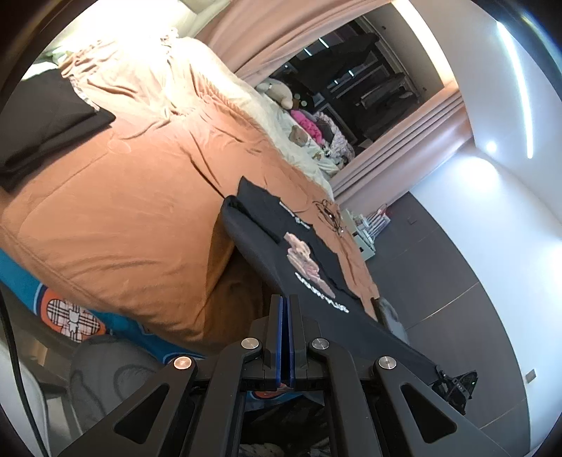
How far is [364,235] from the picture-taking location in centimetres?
194.5

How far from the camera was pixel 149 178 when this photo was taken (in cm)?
32.7

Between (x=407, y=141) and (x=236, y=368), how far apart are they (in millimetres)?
2258

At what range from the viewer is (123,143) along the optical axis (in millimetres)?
308

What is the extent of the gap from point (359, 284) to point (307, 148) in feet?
4.529

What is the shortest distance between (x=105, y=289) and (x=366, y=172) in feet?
6.806

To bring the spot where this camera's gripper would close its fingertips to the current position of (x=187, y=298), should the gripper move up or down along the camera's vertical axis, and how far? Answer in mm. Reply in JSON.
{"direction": "down", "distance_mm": 43}

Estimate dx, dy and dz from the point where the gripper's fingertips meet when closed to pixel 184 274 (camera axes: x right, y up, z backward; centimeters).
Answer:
(-14.0, -1.3, -15.4)

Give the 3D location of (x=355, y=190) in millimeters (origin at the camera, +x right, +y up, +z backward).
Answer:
(694, 486, -1952)

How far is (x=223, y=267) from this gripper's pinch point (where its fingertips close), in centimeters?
22.9

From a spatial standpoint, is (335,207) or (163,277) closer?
(163,277)

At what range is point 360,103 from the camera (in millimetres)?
2008

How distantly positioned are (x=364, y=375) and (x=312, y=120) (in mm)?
2156

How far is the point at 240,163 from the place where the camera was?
719mm

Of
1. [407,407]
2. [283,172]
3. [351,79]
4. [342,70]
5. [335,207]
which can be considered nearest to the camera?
[407,407]

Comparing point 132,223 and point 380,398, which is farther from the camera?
point 132,223

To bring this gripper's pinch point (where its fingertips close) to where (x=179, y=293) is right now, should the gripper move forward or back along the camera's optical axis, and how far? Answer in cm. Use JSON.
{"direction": "forward", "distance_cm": 12.9}

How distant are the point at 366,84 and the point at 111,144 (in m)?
2.906

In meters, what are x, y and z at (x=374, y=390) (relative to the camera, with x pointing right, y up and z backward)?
(0.032, -0.052, -0.058)

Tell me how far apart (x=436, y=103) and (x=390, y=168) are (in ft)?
3.035

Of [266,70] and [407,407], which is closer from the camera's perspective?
[407,407]

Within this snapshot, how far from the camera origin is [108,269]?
0.194m

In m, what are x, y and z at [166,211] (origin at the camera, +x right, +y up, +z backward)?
(-0.195, 0.050, -0.324)

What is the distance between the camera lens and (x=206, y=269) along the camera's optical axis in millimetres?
323

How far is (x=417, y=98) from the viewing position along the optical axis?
175.0 cm

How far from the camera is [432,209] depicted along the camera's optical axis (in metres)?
1.827

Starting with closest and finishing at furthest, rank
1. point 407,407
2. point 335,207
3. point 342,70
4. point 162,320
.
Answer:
point 407,407 < point 162,320 < point 335,207 < point 342,70
